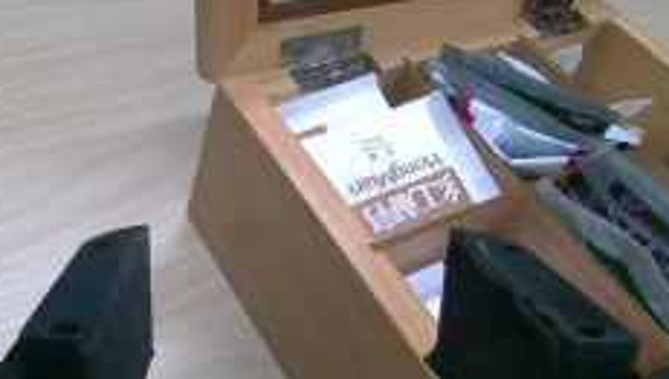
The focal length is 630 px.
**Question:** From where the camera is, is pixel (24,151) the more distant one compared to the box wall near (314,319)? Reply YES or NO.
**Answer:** YES.

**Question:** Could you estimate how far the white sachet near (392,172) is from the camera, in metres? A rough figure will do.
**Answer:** That's 0.23 metres.

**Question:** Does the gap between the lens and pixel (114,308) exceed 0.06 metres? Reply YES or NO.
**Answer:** YES.

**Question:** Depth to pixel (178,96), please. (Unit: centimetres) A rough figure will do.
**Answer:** That's 31 centimetres.

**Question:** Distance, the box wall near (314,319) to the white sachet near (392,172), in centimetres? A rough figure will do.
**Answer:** It's about 6 centimetres.

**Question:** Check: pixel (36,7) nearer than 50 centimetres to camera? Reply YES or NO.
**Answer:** YES.

